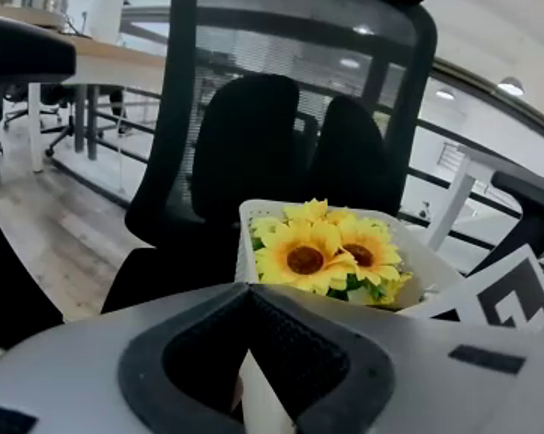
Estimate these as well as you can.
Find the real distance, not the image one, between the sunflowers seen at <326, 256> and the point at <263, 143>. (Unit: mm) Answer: 175
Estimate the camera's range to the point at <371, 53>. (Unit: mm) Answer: 311
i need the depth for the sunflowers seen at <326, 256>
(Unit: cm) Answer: 22.1
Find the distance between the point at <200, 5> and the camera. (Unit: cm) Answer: 21.2
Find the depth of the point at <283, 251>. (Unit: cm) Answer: 22.4
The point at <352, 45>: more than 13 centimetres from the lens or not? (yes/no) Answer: Yes
